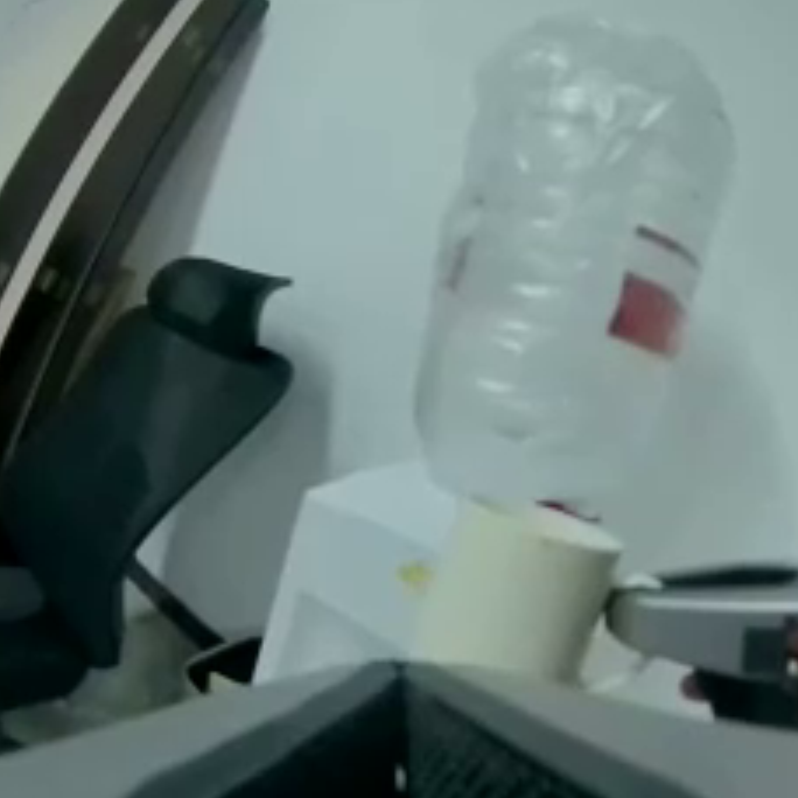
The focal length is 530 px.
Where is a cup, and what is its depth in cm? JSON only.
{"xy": [519, 589], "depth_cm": 21.2}
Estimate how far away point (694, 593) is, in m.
0.198
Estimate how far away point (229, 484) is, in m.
1.179
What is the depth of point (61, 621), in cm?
71.9
